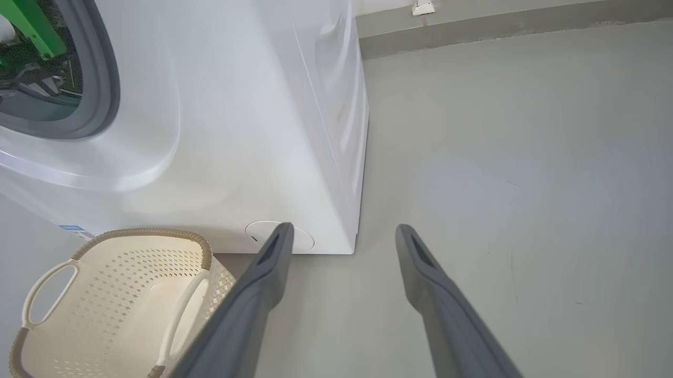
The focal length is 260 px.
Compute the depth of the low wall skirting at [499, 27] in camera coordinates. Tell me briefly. That's 730 mm.
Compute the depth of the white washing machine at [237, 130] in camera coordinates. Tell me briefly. That's 226 mm.
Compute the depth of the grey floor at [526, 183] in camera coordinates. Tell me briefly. That's 432 mm.
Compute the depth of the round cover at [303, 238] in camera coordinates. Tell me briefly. That's 372 mm.
